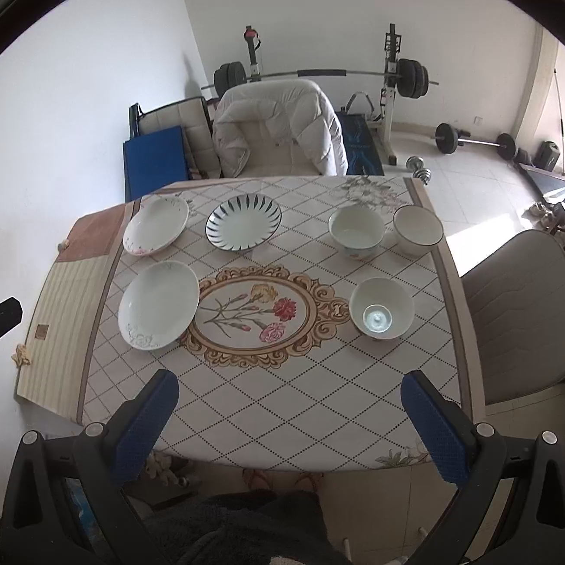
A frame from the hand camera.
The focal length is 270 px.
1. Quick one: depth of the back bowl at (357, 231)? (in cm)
54.8 centimeters
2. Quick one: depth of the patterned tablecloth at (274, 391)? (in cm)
41.7 centimeters
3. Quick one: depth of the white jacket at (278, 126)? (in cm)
95.2 centimeters
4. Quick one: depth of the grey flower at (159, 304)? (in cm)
52.0 centimeters
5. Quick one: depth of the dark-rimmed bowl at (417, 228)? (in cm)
52.2 centimeters
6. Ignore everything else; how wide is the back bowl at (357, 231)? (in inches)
4.4 inches
